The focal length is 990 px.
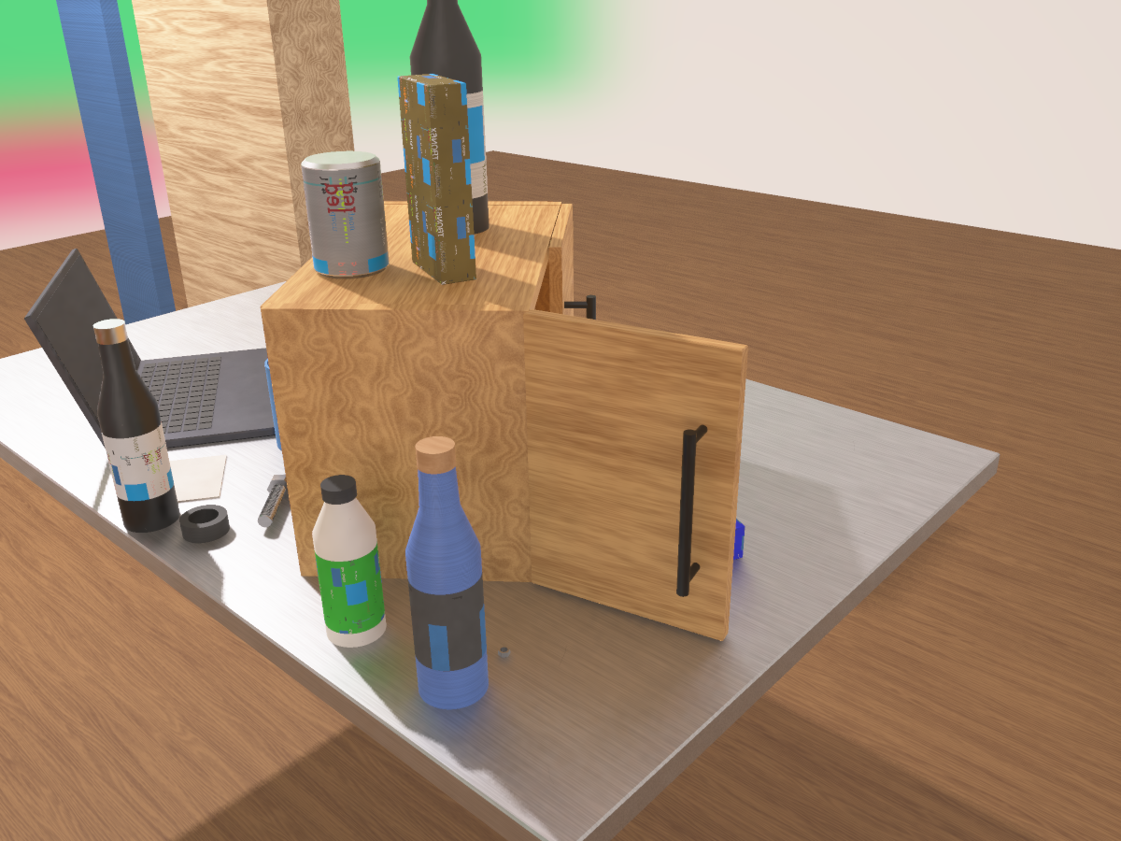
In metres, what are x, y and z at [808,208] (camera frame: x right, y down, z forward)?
(1.356, -1.157, 5.435)

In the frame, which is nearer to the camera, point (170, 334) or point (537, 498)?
point (537, 498)

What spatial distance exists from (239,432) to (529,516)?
1.685 feet

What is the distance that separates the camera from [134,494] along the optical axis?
1.07m

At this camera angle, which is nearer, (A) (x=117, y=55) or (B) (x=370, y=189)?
(B) (x=370, y=189)

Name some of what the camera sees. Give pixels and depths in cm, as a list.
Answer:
- can (346, 214): 93.5 cm
- box (438, 176): 90.0 cm

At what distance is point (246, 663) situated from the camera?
6.600 feet

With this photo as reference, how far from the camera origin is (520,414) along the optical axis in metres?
0.91

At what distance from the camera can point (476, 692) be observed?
0.83m

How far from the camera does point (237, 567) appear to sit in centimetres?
102.3

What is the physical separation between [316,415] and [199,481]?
1.109 ft

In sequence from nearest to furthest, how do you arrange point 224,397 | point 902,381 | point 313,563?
point 313,563 < point 224,397 < point 902,381

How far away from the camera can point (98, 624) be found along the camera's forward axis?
2138 millimetres

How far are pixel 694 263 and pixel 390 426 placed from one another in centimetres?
374.0

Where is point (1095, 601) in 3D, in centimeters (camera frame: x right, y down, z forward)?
(116.2, 39.3, 216.0)

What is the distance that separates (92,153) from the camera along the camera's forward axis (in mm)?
3046

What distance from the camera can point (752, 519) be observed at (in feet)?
3.59

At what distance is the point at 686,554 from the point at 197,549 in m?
0.54
